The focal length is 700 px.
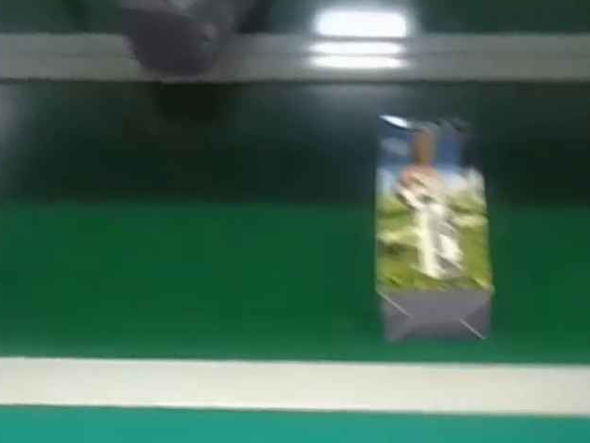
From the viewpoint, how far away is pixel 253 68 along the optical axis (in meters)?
0.901

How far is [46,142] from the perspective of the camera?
1.032 metres

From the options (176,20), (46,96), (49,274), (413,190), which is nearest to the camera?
(413,190)

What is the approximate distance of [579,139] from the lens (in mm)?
879

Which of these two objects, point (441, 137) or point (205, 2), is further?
point (205, 2)

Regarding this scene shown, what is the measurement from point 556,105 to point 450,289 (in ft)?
1.633

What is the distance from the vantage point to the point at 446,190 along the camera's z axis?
562 mm

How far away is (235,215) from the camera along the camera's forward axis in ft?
3.265

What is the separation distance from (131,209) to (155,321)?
0.494 ft

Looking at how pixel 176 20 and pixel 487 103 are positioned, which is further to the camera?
pixel 487 103

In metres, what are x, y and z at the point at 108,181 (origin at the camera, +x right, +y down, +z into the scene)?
(-0.238, -0.045, 1.018)

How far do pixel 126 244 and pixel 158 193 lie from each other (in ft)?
0.298

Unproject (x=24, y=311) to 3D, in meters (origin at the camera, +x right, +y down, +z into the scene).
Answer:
(-0.314, 0.114, 0.908)

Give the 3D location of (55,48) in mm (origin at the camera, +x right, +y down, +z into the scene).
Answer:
(-242, -174, 841)

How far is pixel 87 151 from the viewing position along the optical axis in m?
1.021

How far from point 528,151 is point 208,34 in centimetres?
41.6

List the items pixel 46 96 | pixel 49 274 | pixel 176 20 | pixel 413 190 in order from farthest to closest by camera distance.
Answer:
pixel 46 96, pixel 49 274, pixel 176 20, pixel 413 190

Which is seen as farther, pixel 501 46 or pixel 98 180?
pixel 98 180

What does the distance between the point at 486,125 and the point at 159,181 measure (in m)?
0.441

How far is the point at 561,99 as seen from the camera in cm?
89.1

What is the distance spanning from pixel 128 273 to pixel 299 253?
8.70 inches

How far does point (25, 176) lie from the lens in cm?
101.9

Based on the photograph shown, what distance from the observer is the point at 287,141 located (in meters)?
0.950
